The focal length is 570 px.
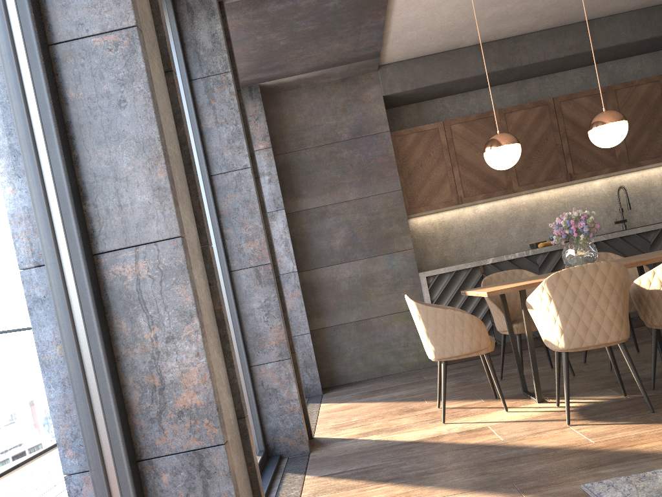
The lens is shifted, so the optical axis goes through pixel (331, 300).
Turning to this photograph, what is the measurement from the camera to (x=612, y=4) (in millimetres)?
5355

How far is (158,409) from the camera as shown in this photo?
163cm

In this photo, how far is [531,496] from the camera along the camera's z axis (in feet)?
7.51

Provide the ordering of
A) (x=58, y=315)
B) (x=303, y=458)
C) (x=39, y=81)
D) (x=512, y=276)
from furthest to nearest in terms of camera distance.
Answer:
1. (x=512, y=276)
2. (x=303, y=458)
3. (x=39, y=81)
4. (x=58, y=315)

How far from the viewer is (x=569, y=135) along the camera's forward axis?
5.80 meters

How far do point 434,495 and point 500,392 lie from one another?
1274 mm

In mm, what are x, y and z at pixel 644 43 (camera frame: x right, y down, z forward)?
(3150, -2585, 5730)

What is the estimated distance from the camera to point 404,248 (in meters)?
5.73

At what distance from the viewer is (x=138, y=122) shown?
1.61 metres

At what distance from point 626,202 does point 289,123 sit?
3679 mm

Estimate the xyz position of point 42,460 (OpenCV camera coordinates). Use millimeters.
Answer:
(-631, 349, 1250)

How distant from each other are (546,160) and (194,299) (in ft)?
16.8

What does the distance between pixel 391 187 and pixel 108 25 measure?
4310 millimetres

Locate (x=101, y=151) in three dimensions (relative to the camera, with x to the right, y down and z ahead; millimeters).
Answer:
(-648, -422, 1611)

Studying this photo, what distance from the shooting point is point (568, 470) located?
247cm

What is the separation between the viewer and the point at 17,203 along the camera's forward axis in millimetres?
1360

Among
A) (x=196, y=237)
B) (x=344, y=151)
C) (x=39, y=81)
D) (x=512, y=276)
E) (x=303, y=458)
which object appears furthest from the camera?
(x=344, y=151)

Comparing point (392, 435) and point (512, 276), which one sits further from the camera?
point (512, 276)

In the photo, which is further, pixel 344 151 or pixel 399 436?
pixel 344 151

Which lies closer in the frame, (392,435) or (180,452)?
(180,452)

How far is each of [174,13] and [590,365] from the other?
149 inches

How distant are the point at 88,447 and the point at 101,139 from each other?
843mm

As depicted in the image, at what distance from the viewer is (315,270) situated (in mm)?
5759
